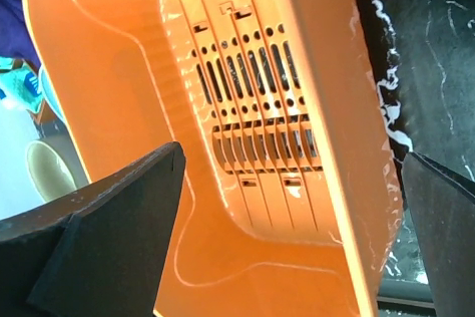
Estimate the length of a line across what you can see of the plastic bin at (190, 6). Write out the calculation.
Real size ≈ 27.8 cm
Opposite edges: (76, 144), (371, 74)
Apparent size = sqrt((371 - 76)^2 + (144 - 74)^2) = 303 px
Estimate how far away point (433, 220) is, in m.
0.116
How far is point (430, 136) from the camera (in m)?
0.376
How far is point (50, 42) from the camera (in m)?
0.342
